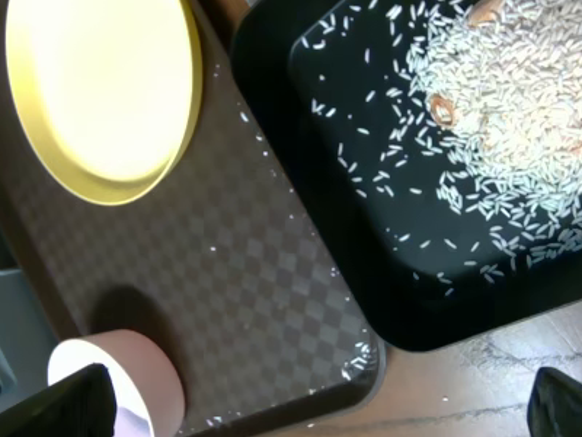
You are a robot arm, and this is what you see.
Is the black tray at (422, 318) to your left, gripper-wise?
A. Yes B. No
B
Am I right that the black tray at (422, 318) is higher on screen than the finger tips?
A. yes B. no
A
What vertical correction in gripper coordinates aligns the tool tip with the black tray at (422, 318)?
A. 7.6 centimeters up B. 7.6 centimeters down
B
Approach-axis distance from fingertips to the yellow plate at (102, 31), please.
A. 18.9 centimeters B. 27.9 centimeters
B
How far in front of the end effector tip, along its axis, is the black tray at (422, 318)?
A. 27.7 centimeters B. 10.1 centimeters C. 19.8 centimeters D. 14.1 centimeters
D
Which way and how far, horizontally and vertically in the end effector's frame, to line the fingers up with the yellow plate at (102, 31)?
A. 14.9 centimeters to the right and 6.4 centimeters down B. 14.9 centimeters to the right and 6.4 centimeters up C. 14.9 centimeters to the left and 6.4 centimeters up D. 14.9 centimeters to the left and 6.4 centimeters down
C
